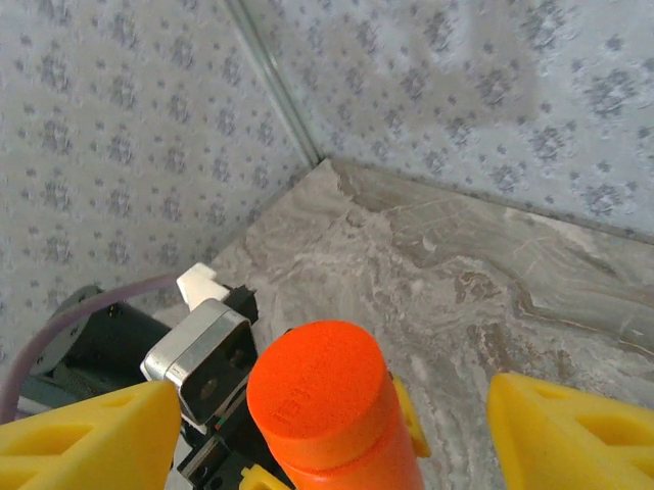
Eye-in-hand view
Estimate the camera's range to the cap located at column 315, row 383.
12.9 centimeters
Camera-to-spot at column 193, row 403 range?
16.5 centimeters
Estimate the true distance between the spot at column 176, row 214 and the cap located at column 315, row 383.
66.0 centimeters
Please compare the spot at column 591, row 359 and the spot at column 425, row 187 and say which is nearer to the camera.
The spot at column 591, row 359
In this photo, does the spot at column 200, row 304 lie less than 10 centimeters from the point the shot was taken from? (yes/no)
No
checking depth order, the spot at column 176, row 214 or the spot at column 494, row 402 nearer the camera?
The spot at column 494, row 402
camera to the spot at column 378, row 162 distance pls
72.0 centimeters
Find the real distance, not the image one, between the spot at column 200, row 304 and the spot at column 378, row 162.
58.8 centimeters
